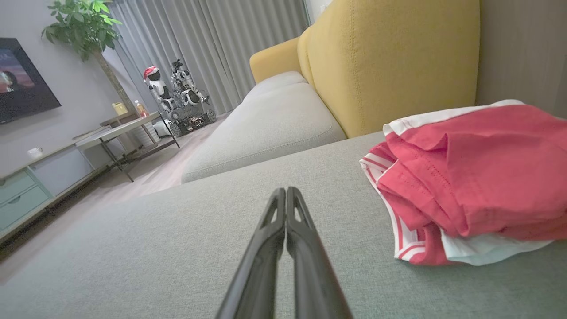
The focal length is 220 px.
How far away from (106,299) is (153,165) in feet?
7.67

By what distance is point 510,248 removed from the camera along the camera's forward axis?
158 millimetres

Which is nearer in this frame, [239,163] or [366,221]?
[366,221]

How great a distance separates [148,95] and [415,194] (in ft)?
14.37

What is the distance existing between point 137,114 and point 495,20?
11.802 feet

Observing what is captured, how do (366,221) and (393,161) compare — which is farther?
(393,161)

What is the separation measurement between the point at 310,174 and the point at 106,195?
2.26m

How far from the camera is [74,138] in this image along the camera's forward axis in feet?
7.71

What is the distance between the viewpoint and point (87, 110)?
2601mm

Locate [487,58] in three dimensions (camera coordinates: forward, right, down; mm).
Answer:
(468, 457, -268)

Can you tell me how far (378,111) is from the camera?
544 mm

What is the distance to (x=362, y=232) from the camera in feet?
0.74

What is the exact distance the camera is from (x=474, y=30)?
44.6 centimetres

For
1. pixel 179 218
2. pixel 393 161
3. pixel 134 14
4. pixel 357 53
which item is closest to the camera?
pixel 393 161

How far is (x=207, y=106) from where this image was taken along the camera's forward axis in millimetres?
3353

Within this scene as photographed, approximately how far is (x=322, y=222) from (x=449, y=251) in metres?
0.12

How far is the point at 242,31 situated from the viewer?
3241mm

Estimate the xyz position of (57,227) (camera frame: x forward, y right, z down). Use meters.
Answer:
(1.626, -1.763, 0.389)

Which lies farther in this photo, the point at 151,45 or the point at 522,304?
the point at 151,45

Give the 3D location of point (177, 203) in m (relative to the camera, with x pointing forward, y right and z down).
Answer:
(0.421, -0.206, 0.050)

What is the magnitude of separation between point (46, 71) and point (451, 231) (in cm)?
360.6

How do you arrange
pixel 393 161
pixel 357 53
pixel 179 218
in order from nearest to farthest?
1. pixel 393 161
2. pixel 179 218
3. pixel 357 53

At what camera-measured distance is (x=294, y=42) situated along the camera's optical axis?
252.9 cm
